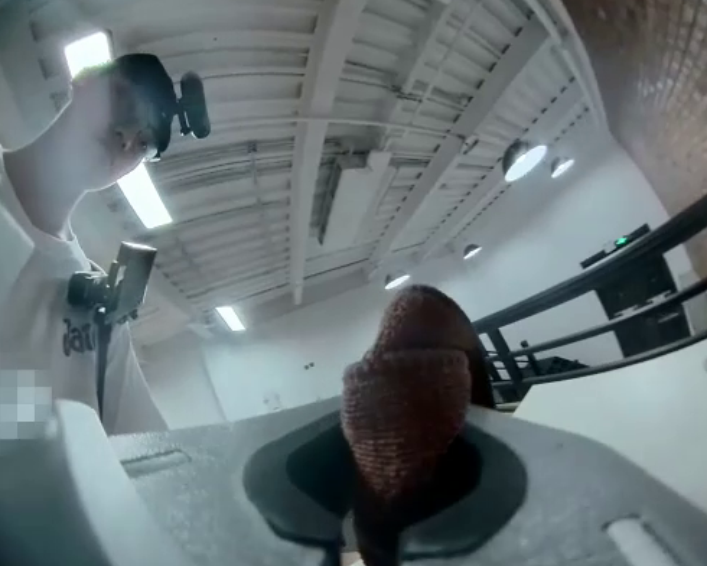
Find the distance between point [341, 113] and point [261, 185].
A) 53 cm B) 203 cm C) 104 cm D) 396 cm
=> C
Find the distance between point [267, 347] and point [201, 334].
A) 41 cm B) 23 cm C) 74 cm D) 131 cm
=> D
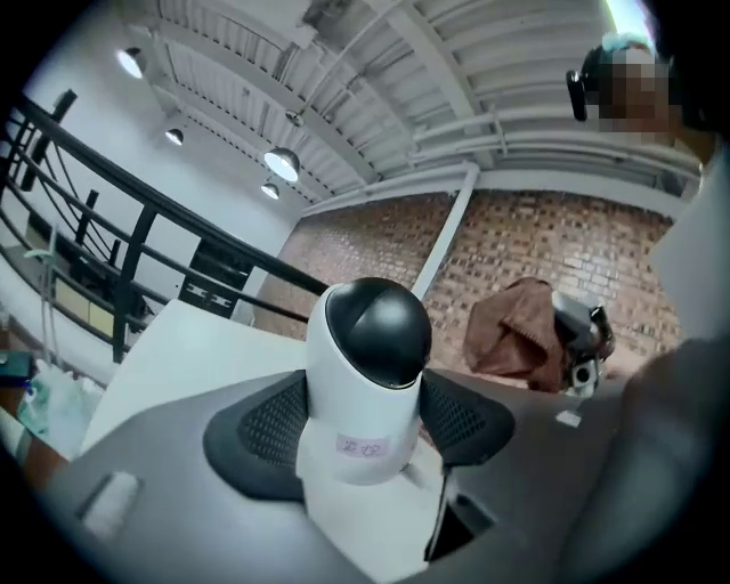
Find the distance between point [452, 343] and point [473, 249].
A) 15 cm B) 70 cm C) 25 cm D) 42 cm
=> B
Find the distance between point [469, 256] and point [392, 164].
A) 205 cm B) 133 cm
=> A
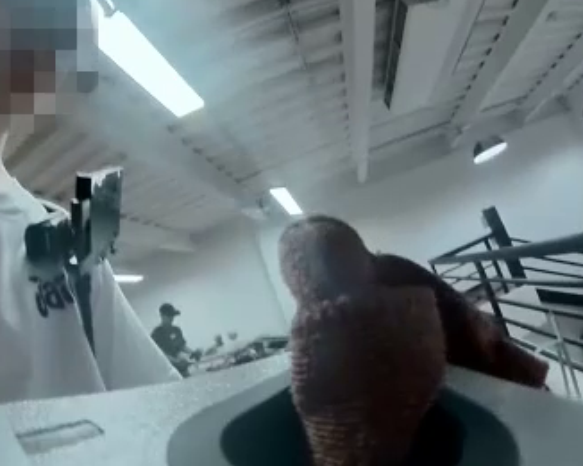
Find the distance between point [419, 222] and point [435, 166].
A) 111 cm B) 240 cm
=> A
Find the distance between point [435, 195] and point [118, 74].
A) 1979 cm B) 473 cm C) 967 cm
=> B
